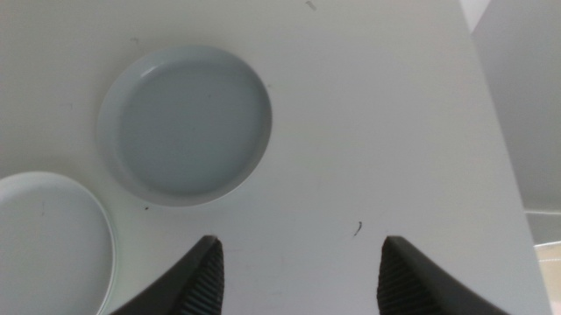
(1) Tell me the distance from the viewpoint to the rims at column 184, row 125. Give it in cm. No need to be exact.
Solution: 43
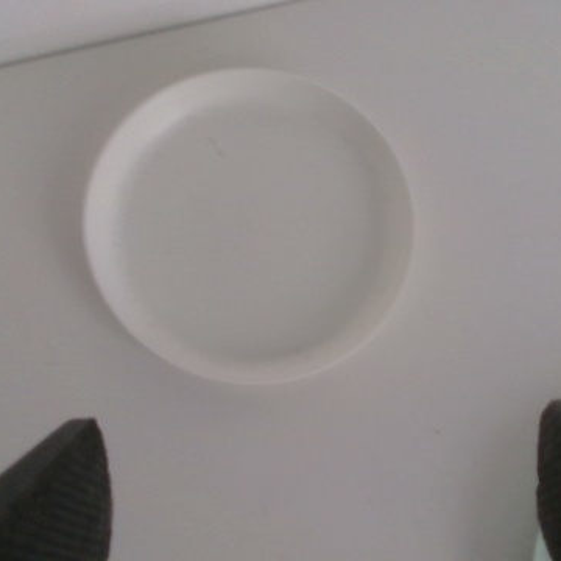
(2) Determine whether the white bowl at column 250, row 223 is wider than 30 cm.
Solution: No
